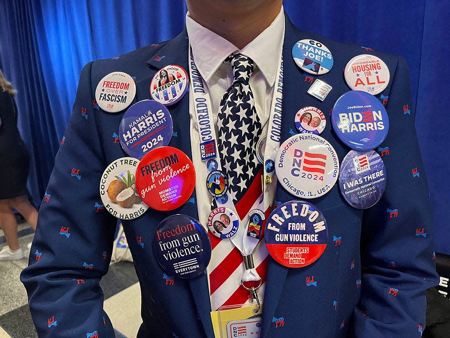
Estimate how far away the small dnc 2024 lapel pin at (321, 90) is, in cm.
64.3
